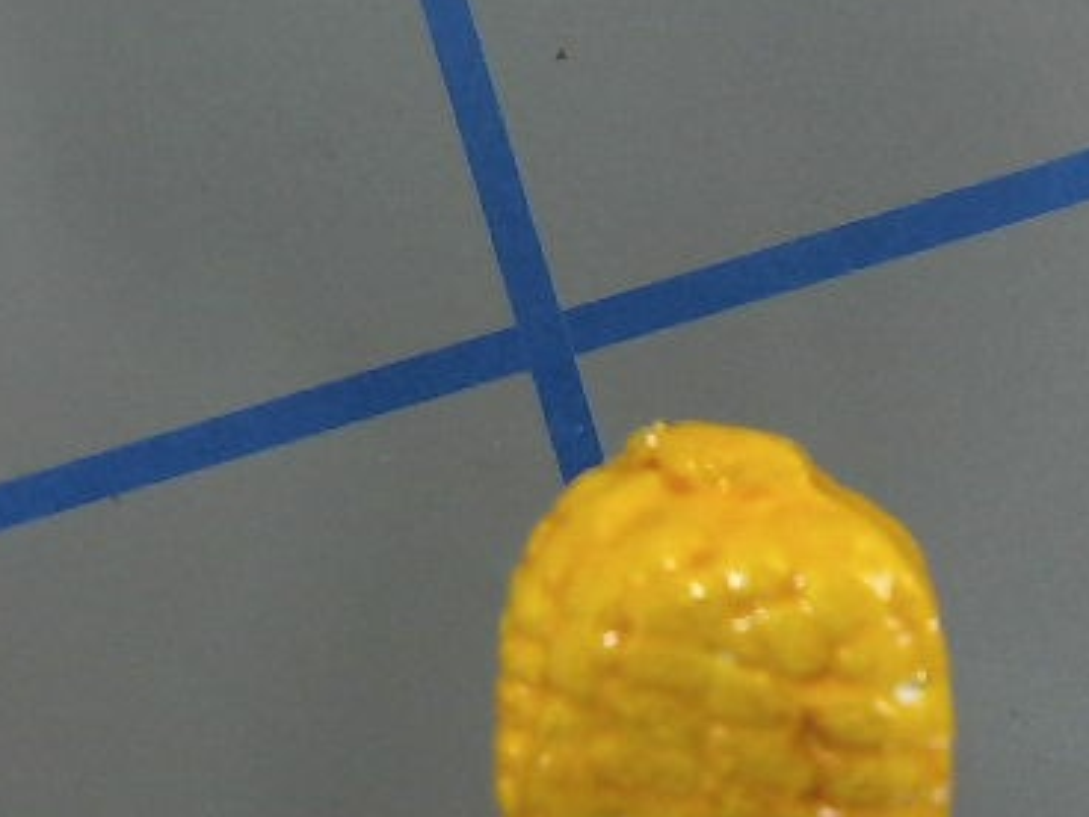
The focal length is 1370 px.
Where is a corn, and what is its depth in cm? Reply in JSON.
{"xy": [729, 729], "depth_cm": 12.9}
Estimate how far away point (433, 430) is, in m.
0.30
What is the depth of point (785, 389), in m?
0.29
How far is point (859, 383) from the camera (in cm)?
28.8
